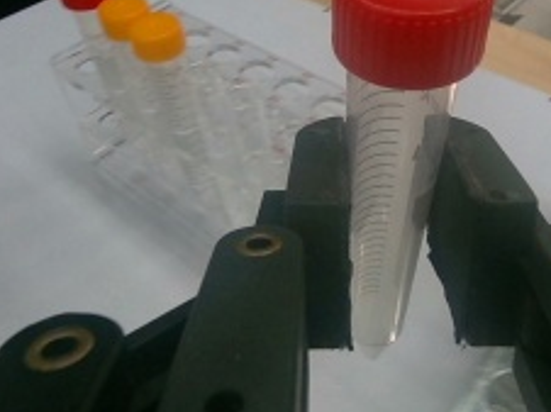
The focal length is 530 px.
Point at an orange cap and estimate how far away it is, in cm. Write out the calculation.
Location: (154, 32)
Opposite edges: (130, 37), (184, 37)
Apparent size = 184 - 130 = 54 px
True size ≈ 2.0 cm
Depth = focal length × true size / apparent size = 530 × 2.0 / 54 = 19.6 cm
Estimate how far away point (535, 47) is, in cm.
45.3
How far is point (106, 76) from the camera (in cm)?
25.9
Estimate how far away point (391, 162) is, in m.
0.080
